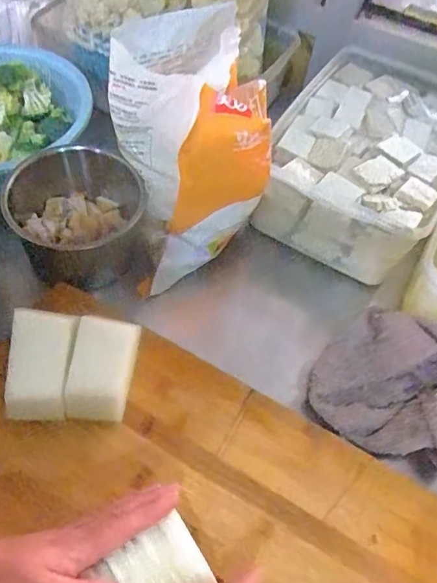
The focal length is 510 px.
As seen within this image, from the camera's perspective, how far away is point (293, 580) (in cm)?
39.3

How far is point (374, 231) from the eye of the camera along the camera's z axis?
1.671 feet

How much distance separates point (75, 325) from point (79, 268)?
0.11 meters

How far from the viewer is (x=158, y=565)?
1.102 feet

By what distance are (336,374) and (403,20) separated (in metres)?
0.47

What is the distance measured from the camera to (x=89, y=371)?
40.2 cm

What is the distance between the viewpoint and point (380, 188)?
21.11 inches

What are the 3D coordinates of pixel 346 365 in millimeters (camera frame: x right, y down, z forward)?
(121, 71, 501)

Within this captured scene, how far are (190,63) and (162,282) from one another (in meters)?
0.21

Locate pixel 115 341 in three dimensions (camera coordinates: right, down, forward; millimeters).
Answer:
(-85, 41, 417)

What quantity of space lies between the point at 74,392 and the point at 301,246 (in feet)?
0.99

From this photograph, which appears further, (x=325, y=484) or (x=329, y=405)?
(x=329, y=405)

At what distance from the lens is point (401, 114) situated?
24.23 inches

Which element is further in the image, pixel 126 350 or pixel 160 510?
pixel 126 350

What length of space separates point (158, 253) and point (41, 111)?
9.42 inches

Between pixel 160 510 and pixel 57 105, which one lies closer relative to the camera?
pixel 160 510

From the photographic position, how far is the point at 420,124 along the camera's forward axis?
607 millimetres

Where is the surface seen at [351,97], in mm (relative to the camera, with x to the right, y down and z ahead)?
(159, -234, 626)

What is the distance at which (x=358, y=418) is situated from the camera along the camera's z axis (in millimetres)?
476

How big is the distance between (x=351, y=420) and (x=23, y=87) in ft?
1.68

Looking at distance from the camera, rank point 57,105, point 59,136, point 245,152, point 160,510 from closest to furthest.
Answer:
point 160,510 → point 245,152 → point 59,136 → point 57,105

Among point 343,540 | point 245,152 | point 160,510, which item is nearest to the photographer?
point 160,510

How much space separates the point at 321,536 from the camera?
0.41m
